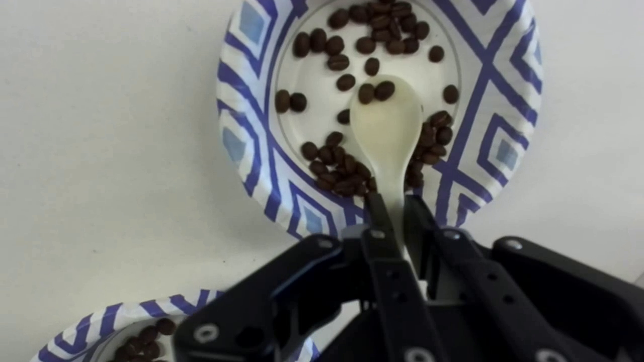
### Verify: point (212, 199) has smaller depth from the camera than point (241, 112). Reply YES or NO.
NO

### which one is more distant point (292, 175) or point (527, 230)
point (527, 230)

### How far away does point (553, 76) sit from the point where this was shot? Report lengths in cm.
22cm

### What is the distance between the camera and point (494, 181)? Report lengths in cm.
19cm

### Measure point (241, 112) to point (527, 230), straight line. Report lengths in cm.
20cm

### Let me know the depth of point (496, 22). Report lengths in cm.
17cm

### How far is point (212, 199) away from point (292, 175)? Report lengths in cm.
5cm

